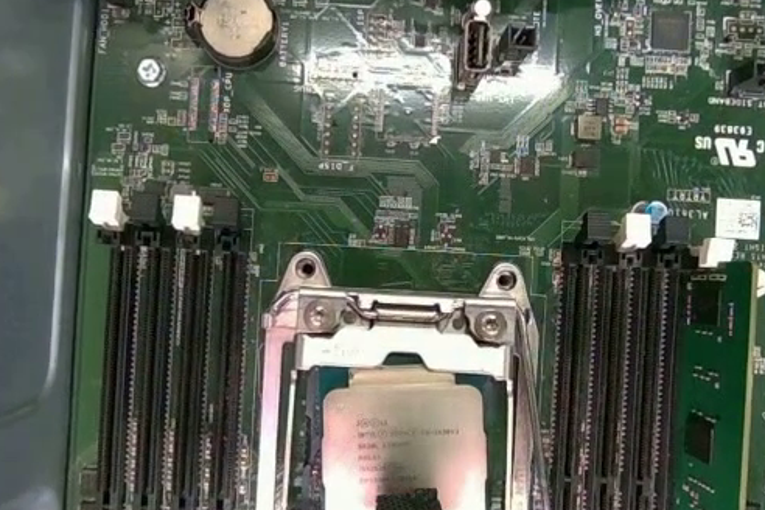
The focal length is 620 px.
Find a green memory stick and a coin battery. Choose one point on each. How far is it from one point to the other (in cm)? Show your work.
Green memory stick: at (700, 434), depth ≈ 15.6 cm
Coin battery: at (234, 20), depth ≈ 16.6 cm
Offset in the image plane ≈ 16.3 cm
Depth offset = 16.6 − 15.6 = 1.0 cm
Straight-line distance = √(offset in the image plane² + depth offset²) = √(16.3² + 1.0²) = 16.3 cm
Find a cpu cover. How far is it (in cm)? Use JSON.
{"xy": [289, 405], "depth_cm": 16.7}
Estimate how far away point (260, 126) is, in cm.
17.2
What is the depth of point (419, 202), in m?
0.173
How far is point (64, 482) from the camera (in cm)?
17.0
